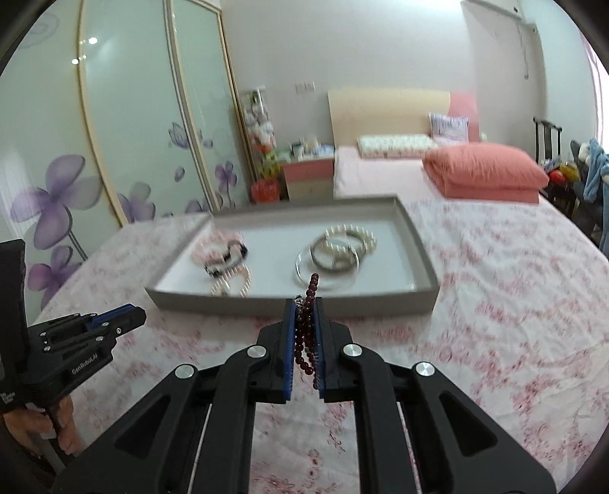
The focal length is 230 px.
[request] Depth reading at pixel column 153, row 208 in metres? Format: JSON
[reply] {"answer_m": 1.093}
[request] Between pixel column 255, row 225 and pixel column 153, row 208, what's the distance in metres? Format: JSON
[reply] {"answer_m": 1.042}
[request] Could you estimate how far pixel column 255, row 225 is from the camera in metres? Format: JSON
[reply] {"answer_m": 0.389}
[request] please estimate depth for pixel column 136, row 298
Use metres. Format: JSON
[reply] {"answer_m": 0.278}
